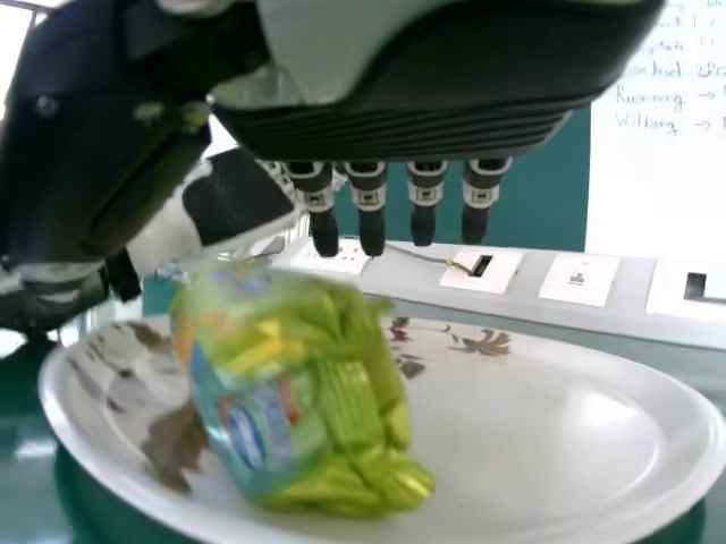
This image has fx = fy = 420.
(1) Looking at this photo, what's the depth of point (103, 381)?
Solution: Approximately 13.8 cm.
(2) Am I right that point (543, 239) is closer to the camera than point (639, 377), or not?
Solution: No.
(3) I'm wondering how far point (554, 254) is from point (639, 377).
Solution: Approximately 38.0 cm.
(4) Depth estimate for point (573, 226), please.
Solution: Approximately 57.2 cm.
